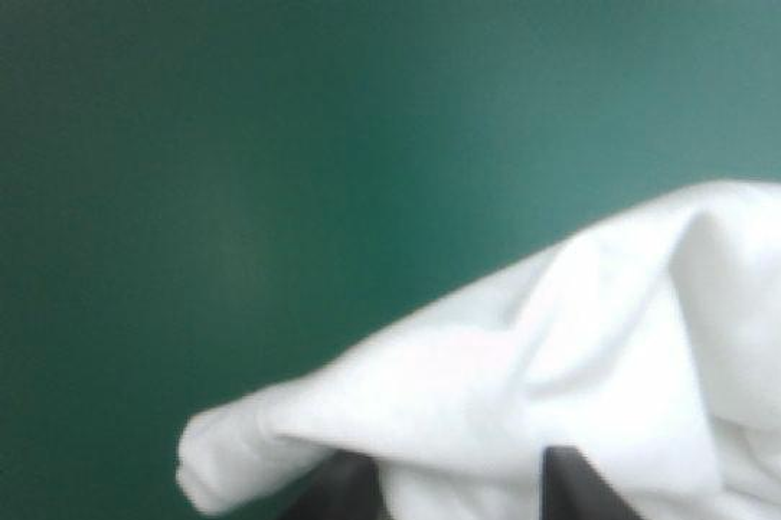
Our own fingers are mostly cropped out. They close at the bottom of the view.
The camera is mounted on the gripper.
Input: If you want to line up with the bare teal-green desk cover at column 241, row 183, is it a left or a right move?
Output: left
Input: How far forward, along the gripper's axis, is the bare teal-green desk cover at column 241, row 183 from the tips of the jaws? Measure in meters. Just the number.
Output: 0.151
